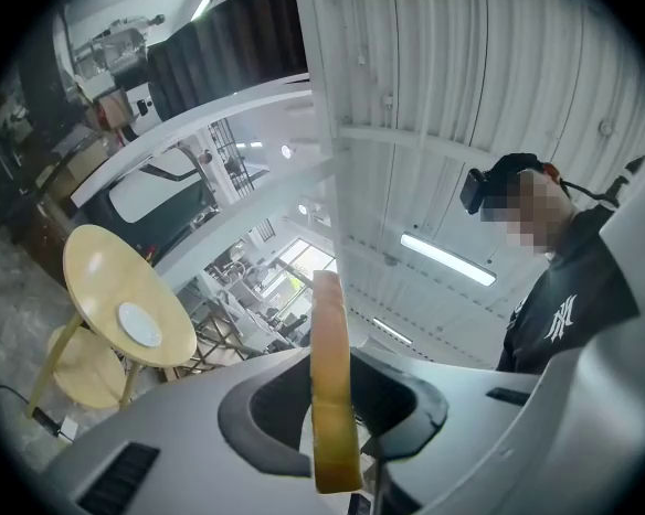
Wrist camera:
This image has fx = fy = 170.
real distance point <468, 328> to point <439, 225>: 2.2 m
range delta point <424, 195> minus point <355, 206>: -0.8 m
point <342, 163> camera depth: 1.9 m
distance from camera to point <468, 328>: 2.3 m
